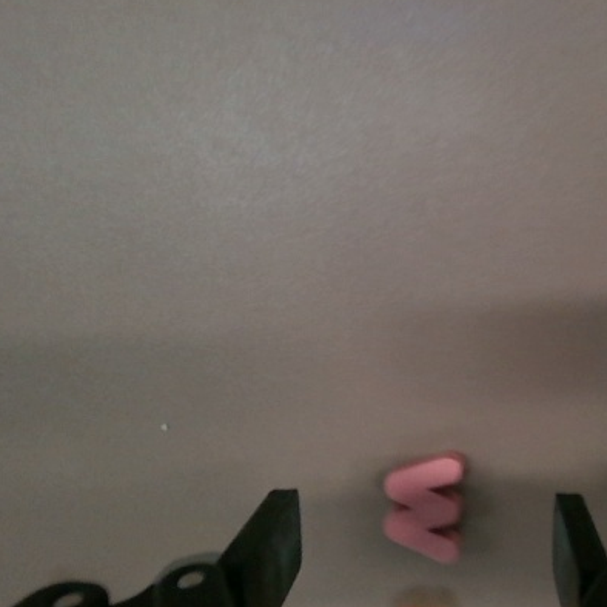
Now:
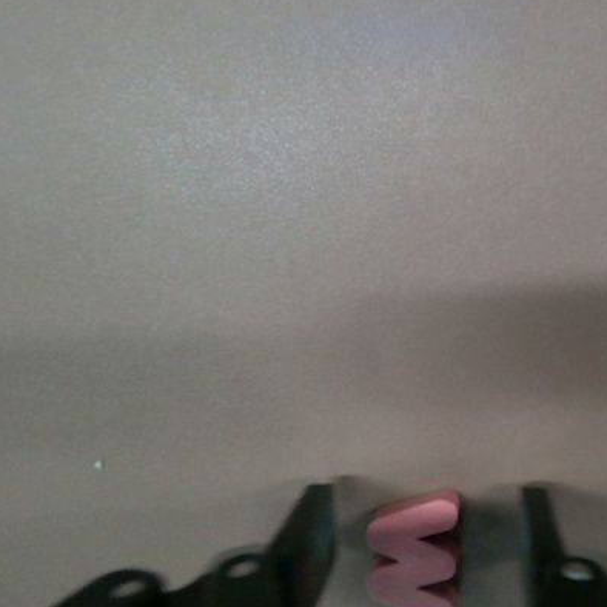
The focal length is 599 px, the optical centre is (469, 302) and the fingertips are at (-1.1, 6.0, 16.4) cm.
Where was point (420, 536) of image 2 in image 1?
[429, 488]
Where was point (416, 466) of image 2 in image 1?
[427, 432]
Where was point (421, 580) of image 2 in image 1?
[430, 523]
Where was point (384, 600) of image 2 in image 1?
[398, 539]
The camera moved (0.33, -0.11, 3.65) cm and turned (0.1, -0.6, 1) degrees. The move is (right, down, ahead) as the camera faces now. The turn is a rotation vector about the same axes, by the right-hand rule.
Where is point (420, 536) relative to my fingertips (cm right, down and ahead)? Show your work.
In image 1: (429, 488)
Lens distortion: small
With the camera's turn undone = (429, 488) rotated by (-0.1, 0.6, -1) degrees = (439, 490)
Disparity in y = 490 - 536 = -46 px
Pixels from centre = 490 - 302 = 188 px
Depth = (focal length * move down - pixels from centre * move ahead) / disparity = (599 * (-0.11) - 188 * 3.65) / (-46) = (-65.89 - 686.2) / (-46) = -752.09 / (-46) = 16.3 cm
Right of the camera = (x - centre x) * depth / focal length = (420 - 469) * 16.3 / 599 = -1.3 cm
Down from the camera = (y - centre y) * depth / focal length = (536 - 302) * 16.3 / 599 = 6.4 cm
Offset = (right, down, depth) - fingertips = (-1.3, 6.4, 16.3) - (-1.1, 6.0, 16.4) = (-0.2, 0.4, -0.1) cm
Would closing now pinch that exact spot? yes
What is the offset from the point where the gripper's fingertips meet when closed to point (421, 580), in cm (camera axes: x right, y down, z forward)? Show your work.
In image 1: (430, 523)
Lens distortion: small
With the camera's turn undone = (430, 523) rotated by (-0.1, 0.6, -1) degrees = (440, 525)
Disparity in y = 525 - 580 = -55 px
Pixels from centre = 525 - 302 = 223 px
Depth = (focal length * move down - pixels from centre * move ahead) / disparity = (599 * (-0.11) - 223 * 3.65) / (-55) = (-65.89 - 813.95) / (-55) = -879.84 / (-55) = 16.0 cm
Right of the camera = (x - centre x) * depth / focal length = (421 - 469) * 16.0 / 599 = -1.3 cm
Down from the camera = (y - centre y) * depth / focal length = (580 - 302) * 16.0 / 599 = 7.4 cm
Offset = (right, down, depth) - fingertips = (-1.3, 7.4, 16.0) - (-1.1, 6.0, 16.4) = (-0.2, 1.4, -0.4) cm
Would closing now pinch that exact spot? maybe
